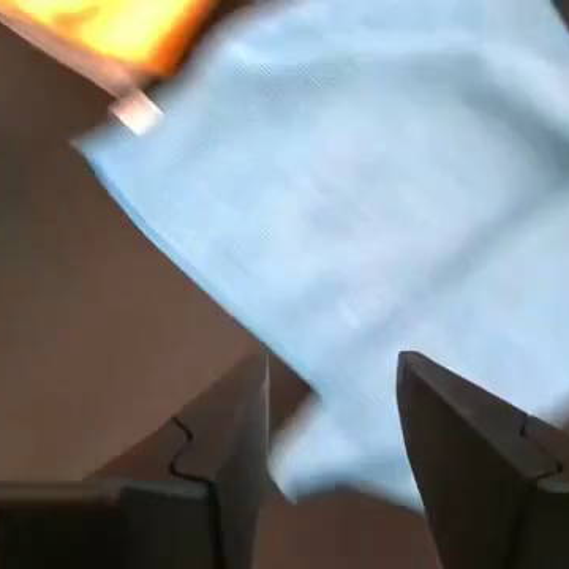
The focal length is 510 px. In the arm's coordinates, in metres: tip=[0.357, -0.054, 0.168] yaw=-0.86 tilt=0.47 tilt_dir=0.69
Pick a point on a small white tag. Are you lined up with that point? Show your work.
Small white tag: pixel (135, 109)
Where the gripper would land: (304, 363)
Gap right in the image: about -0.097 m
Gap up in the image: about 0.144 m
Image right, in the arm's axes = (cos(yaw), sin(yaw)) = (cos(-0.86), sin(-0.86)) = (0.652, -0.758)
Image up, in the arm's axes = (-sin(yaw), cos(yaw)) = (0.758, 0.652)
Move = gap right * image right + gap up * image up = -0.097 * (0.652, -0.758) + 0.144 * (0.758, 0.652) = (0.046, 0.167) m
New position = tip + move = (0.357, -0.054) + (0.046, 0.167) = (0.403, 0.113) m
Length of the move = sqrt(0.046^2 + 0.167^2) = 0.173 m
Lined up (within 0.02 m)? 0.173 >= 0.02, so no
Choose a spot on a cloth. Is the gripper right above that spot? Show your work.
Cloth: pixel (413, 190)
Where the gripper would land: (304, 363)
Gap right in the image: about 0.062 m
Gap up in the image: about 0.096 m
Image right, in the arm's axes = (cos(yaw), sin(yaw)) = (cos(-0.86), sin(-0.86)) = (0.652, -0.758)
Image up, in the arm's axes = (-sin(yaw), cos(yaw)) = (0.758, 0.652)
Move = gap right * image right + gap up * image up = 0.062 * (0.652, -0.758) + 0.096 * (0.758, 0.652) = (0.113, 0.016) m
New position = tip + move = (0.357, -0.054) + (0.113, 0.016) = (0.470, -0.038) m
Length of the move = sqrt(0.113^2 + 0.016^2) = 0.114 m
Lined up (within 0.02 m)? 0.114 >= 0.02, so no
